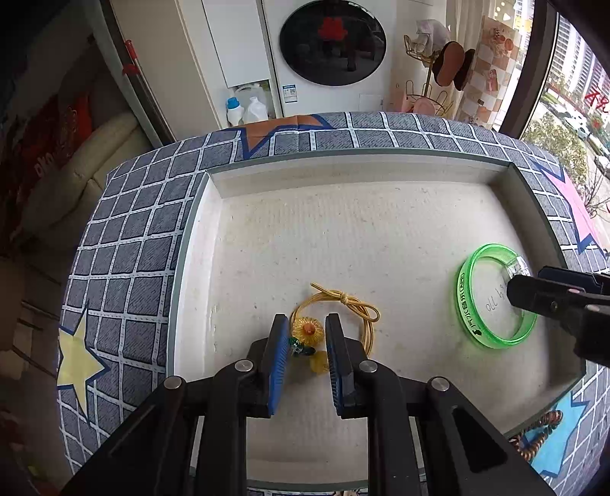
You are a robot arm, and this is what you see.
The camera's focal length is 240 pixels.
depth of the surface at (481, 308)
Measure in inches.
5.2 in
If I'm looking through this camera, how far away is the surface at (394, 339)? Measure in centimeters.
13.1 cm
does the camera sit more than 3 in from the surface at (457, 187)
Yes
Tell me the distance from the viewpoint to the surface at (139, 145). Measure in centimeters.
82.7 cm
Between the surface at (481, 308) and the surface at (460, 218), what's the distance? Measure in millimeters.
78 mm
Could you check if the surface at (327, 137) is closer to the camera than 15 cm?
No
